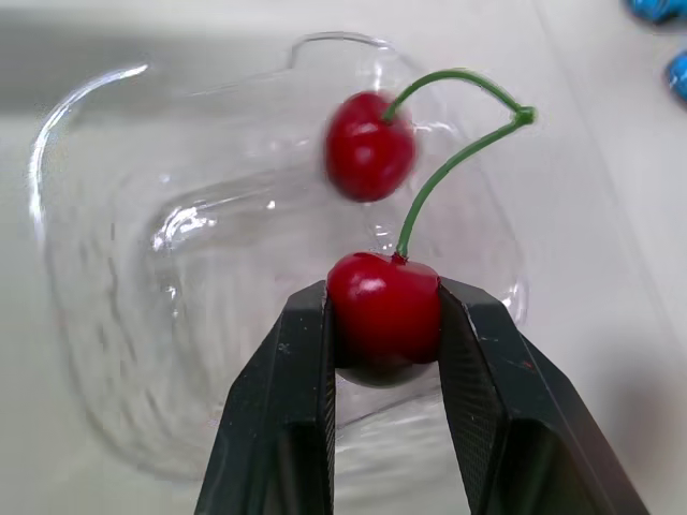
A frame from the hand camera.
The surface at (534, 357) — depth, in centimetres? 6.5 cm
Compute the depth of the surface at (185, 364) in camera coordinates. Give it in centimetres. 19.2 cm
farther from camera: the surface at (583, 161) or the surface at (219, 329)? The surface at (583, 161)
